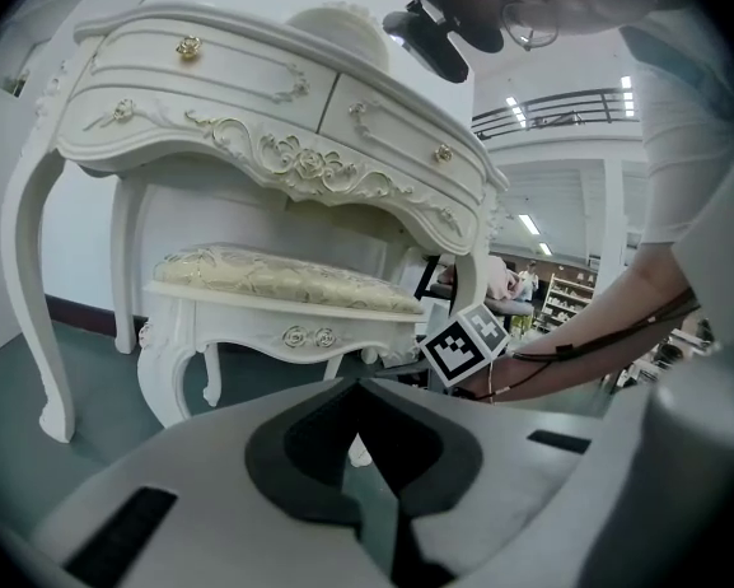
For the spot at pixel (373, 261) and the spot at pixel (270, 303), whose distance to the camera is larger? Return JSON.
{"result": "spot at pixel (373, 261)"}

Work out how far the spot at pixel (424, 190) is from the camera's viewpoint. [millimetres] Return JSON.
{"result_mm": 283}

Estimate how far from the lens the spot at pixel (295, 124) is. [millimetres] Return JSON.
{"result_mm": 177}

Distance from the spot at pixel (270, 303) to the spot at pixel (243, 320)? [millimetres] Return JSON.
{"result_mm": 33}

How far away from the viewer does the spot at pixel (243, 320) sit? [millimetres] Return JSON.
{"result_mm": 170}

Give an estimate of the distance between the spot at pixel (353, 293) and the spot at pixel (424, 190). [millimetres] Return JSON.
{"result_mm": 209}

